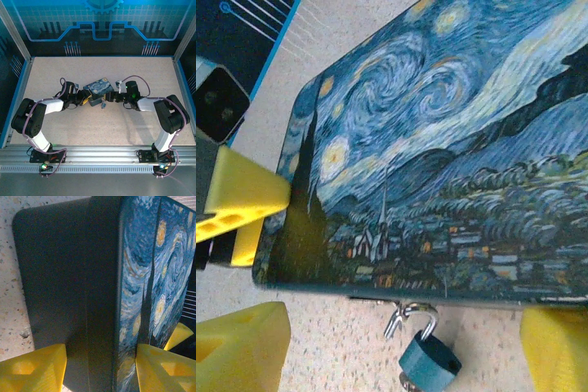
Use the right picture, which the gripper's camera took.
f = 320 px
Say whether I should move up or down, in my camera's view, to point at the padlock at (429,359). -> down
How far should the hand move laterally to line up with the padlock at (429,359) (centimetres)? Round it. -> 1 cm to the right
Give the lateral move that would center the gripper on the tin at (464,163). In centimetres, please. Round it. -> 2 cm to the right
